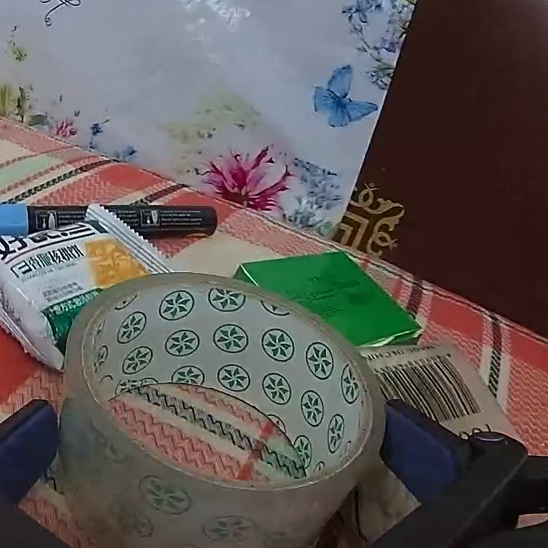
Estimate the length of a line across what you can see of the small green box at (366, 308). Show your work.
Real size ~ 6.8 cm
Endpoints: (279, 259), (418, 337)
Size in pixels = sqrt((418 - 279)**2 + (337 - 259)**2) = 159 px
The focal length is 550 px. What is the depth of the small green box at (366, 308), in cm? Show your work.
Depth = focal length * real size / size in pixels = 550 * 6.8 / 159 = 23.5 cm
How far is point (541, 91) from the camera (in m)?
0.26
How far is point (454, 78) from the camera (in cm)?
27.3
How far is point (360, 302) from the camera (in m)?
0.22
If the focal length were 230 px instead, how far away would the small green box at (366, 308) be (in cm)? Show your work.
Depth = focal length * real size / size in pixels = 230 * 6.8 / 159 = 9.8 cm
